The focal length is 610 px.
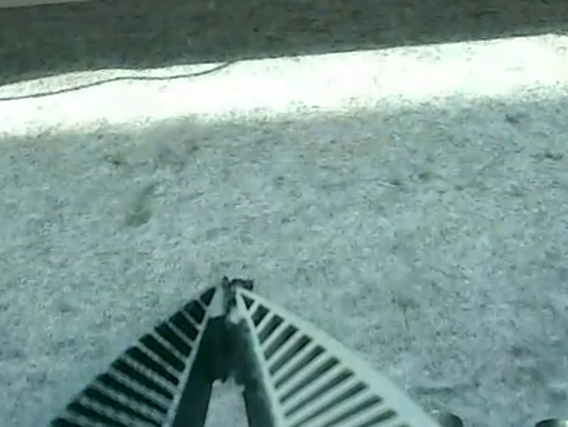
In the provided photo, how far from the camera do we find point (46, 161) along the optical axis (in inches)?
12.51

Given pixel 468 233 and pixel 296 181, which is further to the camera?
pixel 296 181

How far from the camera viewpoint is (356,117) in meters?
0.321

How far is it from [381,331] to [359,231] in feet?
0.164

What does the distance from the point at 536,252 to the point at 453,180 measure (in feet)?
0.166

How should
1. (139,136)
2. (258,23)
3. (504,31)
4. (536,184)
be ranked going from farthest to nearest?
(258,23), (504,31), (139,136), (536,184)

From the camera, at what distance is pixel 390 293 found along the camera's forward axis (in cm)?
24.2

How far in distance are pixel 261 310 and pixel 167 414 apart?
0.108 feet

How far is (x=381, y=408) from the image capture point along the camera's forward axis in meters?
0.092

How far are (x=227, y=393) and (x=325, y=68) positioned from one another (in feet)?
0.681

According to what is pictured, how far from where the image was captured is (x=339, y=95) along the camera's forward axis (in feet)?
1.103

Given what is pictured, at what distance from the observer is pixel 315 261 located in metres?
0.256

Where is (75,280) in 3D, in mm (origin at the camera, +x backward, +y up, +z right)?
(-259, -29, -89)

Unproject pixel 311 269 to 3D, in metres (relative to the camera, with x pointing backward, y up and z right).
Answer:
(-0.253, -0.023, 0.011)

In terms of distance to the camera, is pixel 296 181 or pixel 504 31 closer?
pixel 296 181

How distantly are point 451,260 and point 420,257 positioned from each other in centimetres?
1.2

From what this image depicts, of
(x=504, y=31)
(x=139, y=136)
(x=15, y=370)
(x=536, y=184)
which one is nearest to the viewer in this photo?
(x=15, y=370)

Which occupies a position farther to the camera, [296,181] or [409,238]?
[296,181]

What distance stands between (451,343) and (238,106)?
0.176m

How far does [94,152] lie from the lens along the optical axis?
0.320 meters

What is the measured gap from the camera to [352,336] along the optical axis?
0.756 ft

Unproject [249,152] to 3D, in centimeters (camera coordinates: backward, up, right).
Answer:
(-30.9, 3.1, -1.8)

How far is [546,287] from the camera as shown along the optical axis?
0.239 meters
